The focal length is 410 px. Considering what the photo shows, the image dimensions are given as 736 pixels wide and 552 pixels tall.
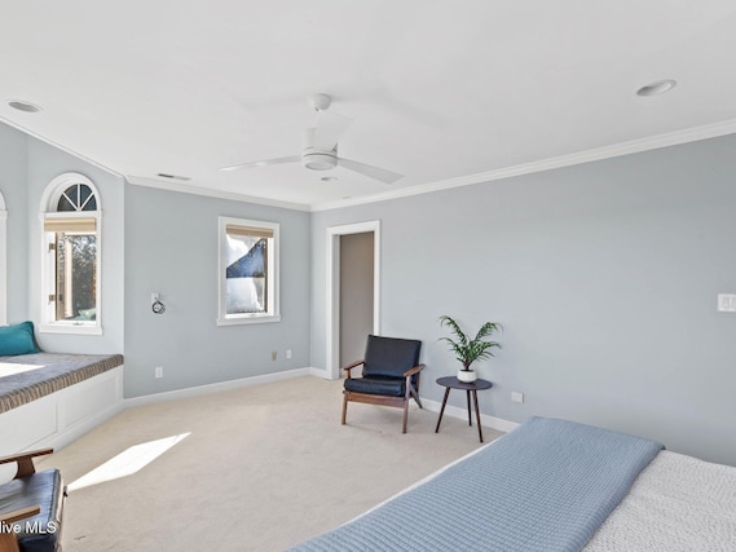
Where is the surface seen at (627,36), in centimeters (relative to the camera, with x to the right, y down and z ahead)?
(113, -104, 183)

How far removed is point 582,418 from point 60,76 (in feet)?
14.0

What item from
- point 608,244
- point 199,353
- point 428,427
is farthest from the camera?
point 199,353

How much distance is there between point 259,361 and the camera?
532cm

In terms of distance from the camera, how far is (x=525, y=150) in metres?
3.38

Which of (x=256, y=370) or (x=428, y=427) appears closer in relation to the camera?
(x=428, y=427)

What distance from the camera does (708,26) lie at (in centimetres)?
176

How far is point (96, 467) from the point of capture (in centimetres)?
296

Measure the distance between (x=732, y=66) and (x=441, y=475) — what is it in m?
2.42

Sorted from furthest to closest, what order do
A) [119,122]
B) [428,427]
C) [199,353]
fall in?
[199,353] > [428,427] > [119,122]

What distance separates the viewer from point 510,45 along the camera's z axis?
73.9 inches

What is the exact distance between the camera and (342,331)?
5892 mm

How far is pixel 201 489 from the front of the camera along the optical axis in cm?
267

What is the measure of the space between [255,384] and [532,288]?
11.6 ft

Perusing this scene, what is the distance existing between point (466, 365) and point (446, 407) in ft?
2.41

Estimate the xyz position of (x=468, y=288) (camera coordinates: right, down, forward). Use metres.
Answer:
(1.02, 0.13, 4.19)

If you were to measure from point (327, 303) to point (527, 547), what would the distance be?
4.57 metres

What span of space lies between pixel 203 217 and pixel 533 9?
13.5 ft

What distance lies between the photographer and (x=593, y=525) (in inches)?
53.1

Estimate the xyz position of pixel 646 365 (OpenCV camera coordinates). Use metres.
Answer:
(2.08, 0.67, 3.16)

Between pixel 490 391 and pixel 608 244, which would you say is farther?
pixel 490 391

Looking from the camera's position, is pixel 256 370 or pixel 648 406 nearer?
pixel 648 406

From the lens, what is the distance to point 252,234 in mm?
5287
